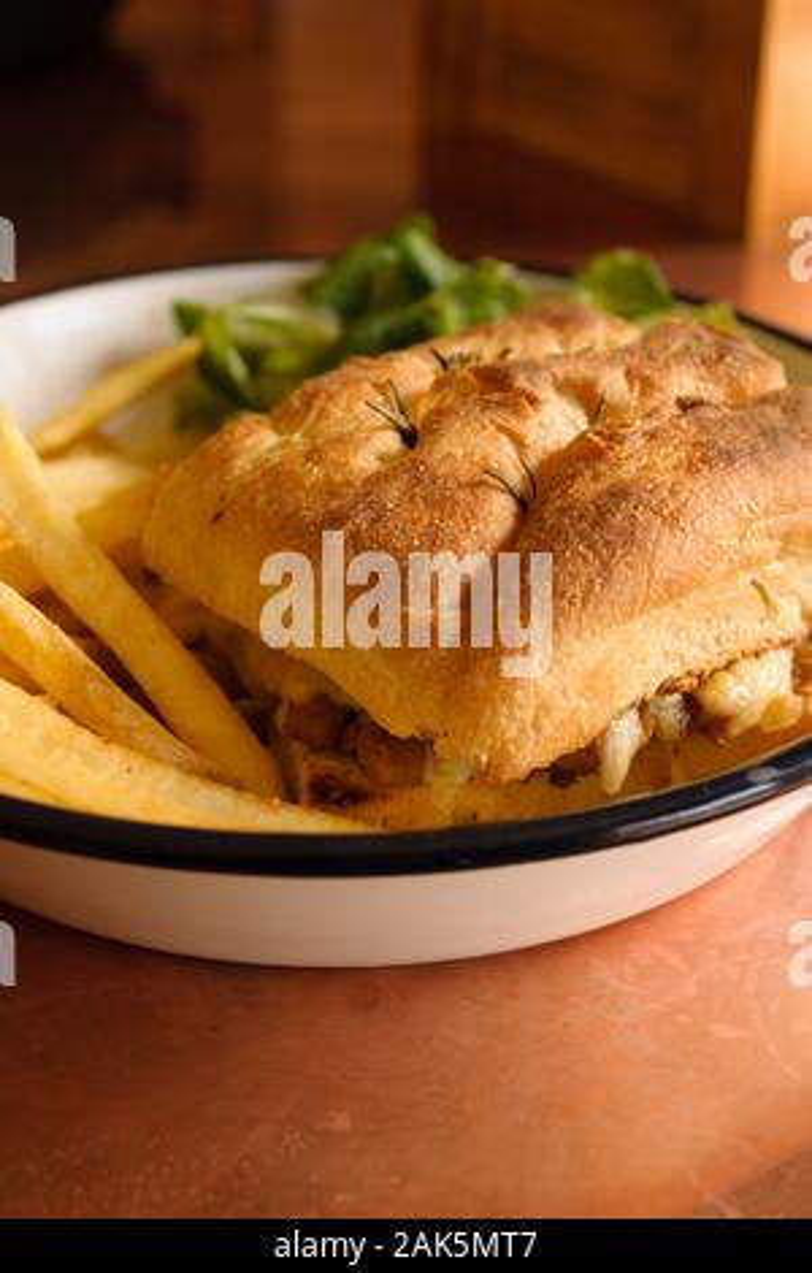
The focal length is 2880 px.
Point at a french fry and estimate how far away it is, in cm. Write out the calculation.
Pixel: (115, 394)
Endpoints: (36, 448), (198, 342)
Size in the image = √((198 − 36)² + (448 − 342)²) = 194 px
Physical size ≈ 5.0 cm
Depth = focal length × physical size / size in the image = 2880 × 5.0 / 194 = 74.2 cm
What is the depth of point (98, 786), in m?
0.58
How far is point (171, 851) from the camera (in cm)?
55.3
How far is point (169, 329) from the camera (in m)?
0.80
